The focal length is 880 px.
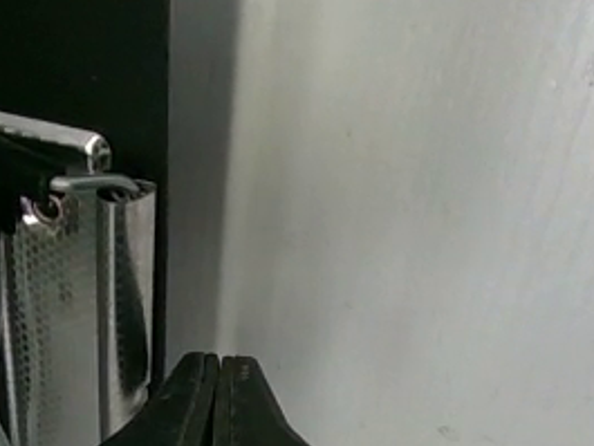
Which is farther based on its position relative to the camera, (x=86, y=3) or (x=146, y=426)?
(x=86, y=3)

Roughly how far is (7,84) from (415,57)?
2.70 inches

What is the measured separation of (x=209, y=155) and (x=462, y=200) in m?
0.05

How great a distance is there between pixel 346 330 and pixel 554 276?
0.04m

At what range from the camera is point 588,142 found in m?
0.15

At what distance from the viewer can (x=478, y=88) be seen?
5.77 inches

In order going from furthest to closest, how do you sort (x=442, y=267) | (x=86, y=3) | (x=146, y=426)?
1. (x=442, y=267)
2. (x=86, y=3)
3. (x=146, y=426)

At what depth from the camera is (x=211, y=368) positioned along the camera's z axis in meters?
0.14

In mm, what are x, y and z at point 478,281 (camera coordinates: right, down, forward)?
(33, 11, 164)

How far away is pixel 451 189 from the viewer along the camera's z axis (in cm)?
15.6

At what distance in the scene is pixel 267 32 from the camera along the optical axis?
148mm

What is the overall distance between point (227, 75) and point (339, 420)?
0.08 meters

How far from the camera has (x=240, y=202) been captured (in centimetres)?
16.4

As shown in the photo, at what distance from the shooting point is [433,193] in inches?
6.17

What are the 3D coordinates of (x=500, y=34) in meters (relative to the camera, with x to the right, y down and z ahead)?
(0.032, -0.029, 0.142)

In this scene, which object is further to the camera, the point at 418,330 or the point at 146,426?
the point at 418,330

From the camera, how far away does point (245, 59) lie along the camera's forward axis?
151 mm
